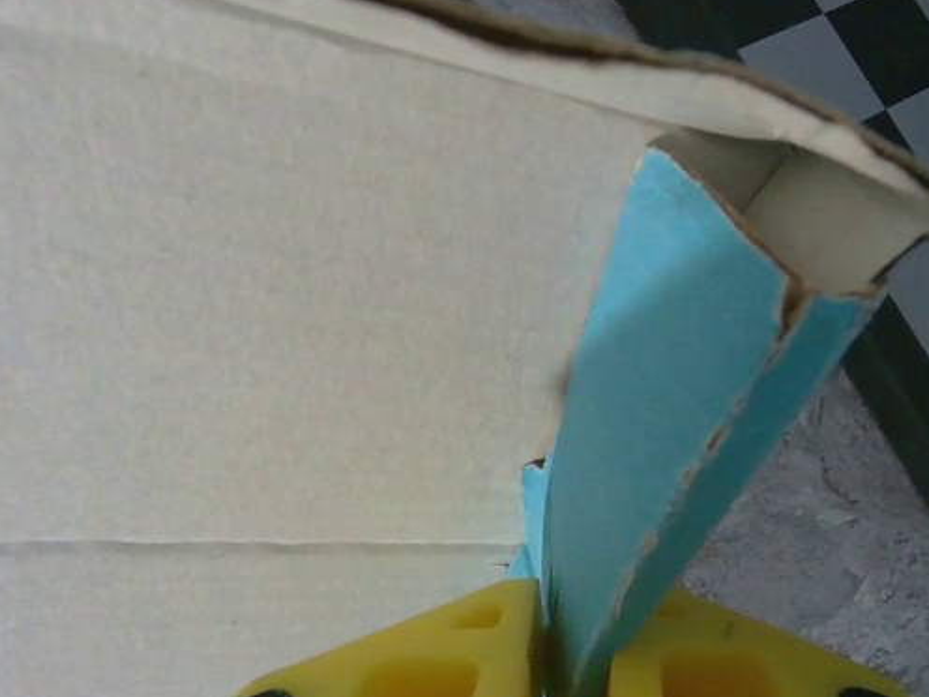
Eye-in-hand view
For the checkerboard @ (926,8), give the up-or-down offset from the gripper's boresight in the wrist image. Reply in plain English.
Answer:
Offset is 67 mm up.
how far left or right do the fingers have to go to be in line with the checkerboard
Reply in plain English.
Answer:
134 mm to the right.
find the forward offset of the checkerboard from the fingertips along the gripper's pointing direction
Reply in plain English.
Answer:
219 mm.
